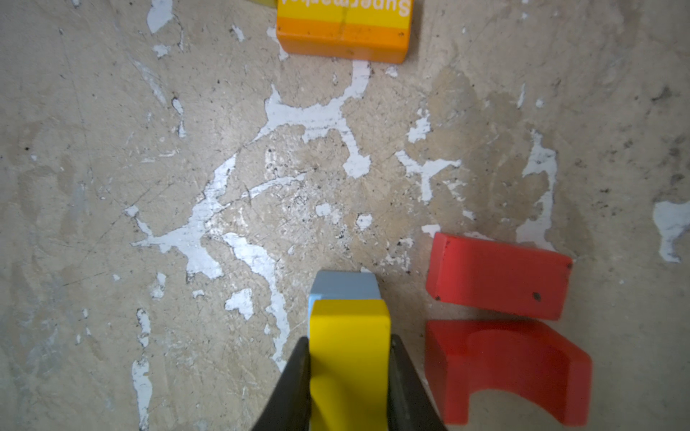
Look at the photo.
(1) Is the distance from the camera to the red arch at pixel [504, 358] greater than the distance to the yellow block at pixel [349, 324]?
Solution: yes
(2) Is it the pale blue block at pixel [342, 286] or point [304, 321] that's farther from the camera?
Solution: Point [304, 321] is further away.
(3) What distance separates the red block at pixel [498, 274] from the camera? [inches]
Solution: Estimated at 4.4 in.
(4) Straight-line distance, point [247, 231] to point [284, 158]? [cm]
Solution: Roughly 4.1 cm in a straight line.
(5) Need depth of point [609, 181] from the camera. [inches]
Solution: About 4.8 in.
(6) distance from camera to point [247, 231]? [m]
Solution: 0.127 m, roughly.
